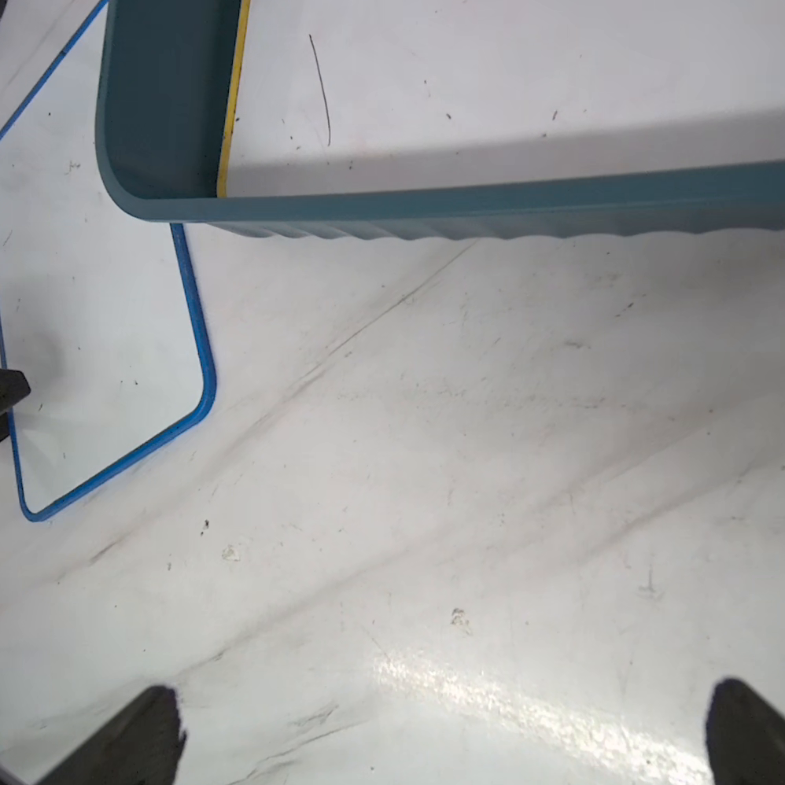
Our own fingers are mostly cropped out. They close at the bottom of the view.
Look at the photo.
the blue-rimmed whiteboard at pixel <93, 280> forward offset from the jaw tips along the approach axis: 308 mm.
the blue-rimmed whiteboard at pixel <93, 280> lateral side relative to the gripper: Left.
